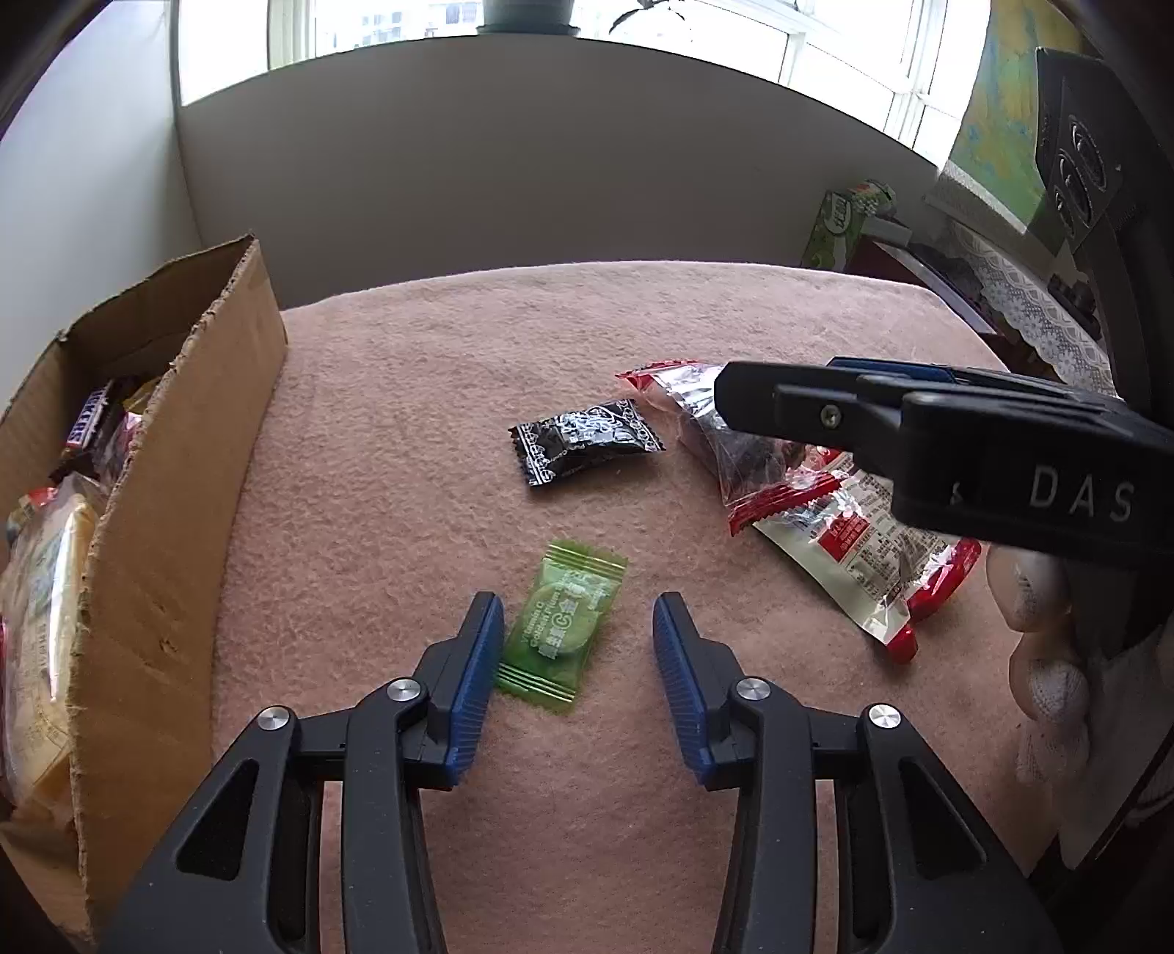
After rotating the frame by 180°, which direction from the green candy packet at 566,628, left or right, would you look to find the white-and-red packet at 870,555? left
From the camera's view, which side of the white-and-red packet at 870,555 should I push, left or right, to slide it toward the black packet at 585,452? right
